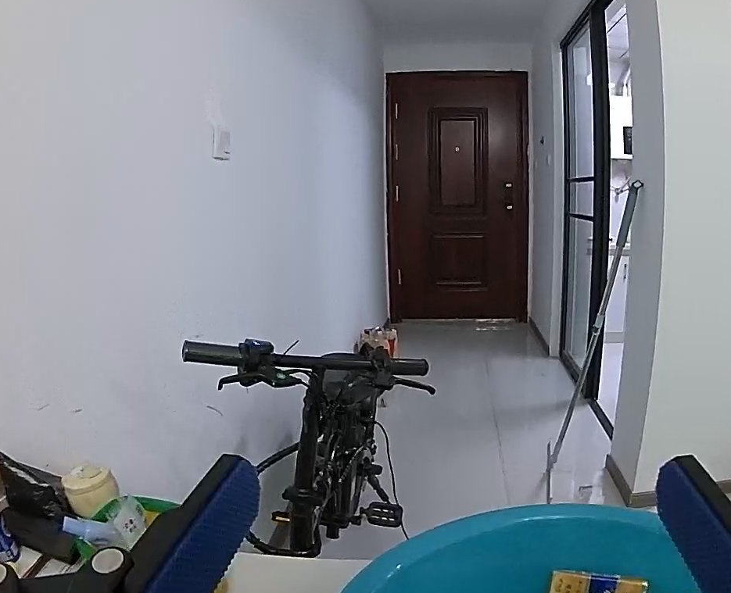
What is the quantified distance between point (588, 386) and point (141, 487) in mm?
2340

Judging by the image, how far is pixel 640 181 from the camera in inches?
55.62

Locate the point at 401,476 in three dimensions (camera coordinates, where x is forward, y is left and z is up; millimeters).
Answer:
(1887, -131, -740)

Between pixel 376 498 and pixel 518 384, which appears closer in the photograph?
pixel 376 498

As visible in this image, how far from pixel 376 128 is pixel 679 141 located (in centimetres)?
261.0

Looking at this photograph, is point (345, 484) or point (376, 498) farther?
point (376, 498)

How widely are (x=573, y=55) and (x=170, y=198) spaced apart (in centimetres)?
259.8

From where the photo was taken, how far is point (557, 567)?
35.1 cm

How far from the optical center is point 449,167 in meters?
3.906

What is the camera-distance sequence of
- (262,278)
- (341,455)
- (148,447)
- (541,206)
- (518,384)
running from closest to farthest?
(148,447)
(341,455)
(262,278)
(518,384)
(541,206)

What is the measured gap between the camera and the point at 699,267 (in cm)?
125.3

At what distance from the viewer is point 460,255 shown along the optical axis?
4.057m

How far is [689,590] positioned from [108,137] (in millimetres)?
1041

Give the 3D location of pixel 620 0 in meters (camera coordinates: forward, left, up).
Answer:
(1.747, -1.135, 1.462)

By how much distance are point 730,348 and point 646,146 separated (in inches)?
29.91

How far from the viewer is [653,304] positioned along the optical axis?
1.344 metres

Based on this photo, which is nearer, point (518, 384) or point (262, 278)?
point (262, 278)

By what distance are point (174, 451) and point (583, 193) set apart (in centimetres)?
243.6

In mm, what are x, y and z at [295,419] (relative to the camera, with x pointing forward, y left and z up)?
(1805, 278, -469)

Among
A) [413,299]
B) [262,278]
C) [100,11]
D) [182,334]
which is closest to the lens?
[100,11]

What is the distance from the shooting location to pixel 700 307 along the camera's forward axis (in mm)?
1275

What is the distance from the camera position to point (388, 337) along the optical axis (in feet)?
9.639

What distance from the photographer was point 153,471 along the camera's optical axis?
888 mm
